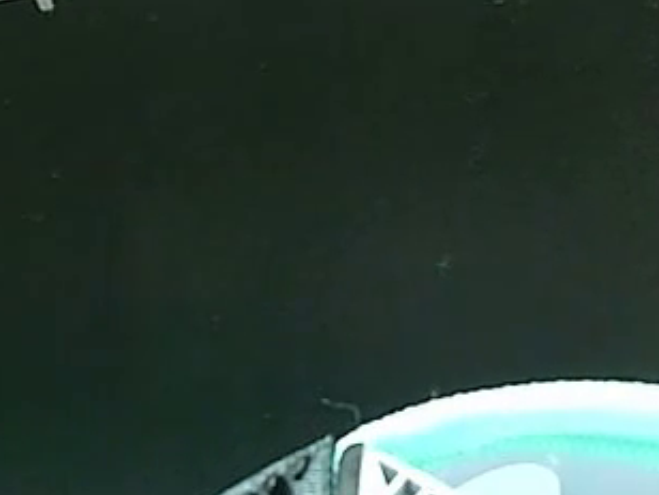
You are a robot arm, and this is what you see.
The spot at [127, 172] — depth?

28.9 cm

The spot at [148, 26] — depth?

29.4 cm

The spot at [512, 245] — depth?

26.9 cm

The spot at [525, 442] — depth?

16.3 cm

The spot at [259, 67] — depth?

28.8 cm

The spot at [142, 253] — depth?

28.5 cm

